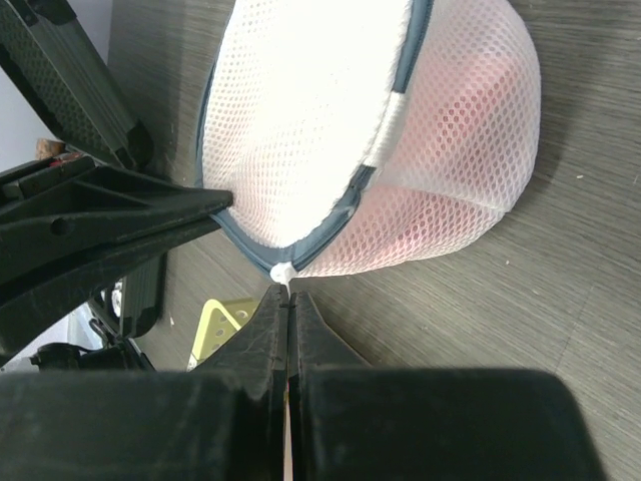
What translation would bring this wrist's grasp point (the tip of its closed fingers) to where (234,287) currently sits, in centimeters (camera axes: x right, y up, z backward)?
(-7.9, -2.9, -30.1)

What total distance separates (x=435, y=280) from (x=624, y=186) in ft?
0.372

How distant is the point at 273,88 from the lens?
0.652 ft

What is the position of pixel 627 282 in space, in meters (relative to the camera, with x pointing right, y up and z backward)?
(0.147, -0.020, -0.213)

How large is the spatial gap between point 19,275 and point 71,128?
1.854ft

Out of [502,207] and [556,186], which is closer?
[502,207]

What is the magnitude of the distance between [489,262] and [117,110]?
1.318ft

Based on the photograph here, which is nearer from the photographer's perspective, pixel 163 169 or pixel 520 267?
pixel 520 267

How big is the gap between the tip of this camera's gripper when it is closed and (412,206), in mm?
61

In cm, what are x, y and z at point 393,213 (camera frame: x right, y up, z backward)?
(2.7, 1.0, -16.7)

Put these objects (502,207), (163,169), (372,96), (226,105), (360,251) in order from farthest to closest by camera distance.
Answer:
(163,169)
(226,105)
(502,207)
(360,251)
(372,96)

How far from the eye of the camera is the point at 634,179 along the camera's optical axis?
0.684ft

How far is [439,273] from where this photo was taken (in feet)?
0.925

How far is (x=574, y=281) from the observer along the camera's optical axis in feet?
0.751

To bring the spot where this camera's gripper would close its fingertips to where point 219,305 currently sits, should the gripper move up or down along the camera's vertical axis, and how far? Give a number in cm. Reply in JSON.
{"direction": "down", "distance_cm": 2.8}

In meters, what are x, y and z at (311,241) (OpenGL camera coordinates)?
(-0.003, 0.000, -0.158)

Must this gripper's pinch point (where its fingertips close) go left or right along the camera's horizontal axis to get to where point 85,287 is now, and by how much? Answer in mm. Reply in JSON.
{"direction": "left", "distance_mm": 97}

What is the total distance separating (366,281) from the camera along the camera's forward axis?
326 mm

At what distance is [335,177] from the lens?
15.6cm

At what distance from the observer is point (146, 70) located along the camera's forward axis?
0.563 m

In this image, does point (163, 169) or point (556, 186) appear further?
point (163, 169)

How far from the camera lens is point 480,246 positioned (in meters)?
0.263

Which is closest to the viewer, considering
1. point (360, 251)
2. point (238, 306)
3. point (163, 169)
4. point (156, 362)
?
point (360, 251)

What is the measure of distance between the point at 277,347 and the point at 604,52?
0.220 metres

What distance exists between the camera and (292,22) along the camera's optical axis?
188 mm

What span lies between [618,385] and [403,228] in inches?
5.63

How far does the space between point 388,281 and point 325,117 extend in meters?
0.170
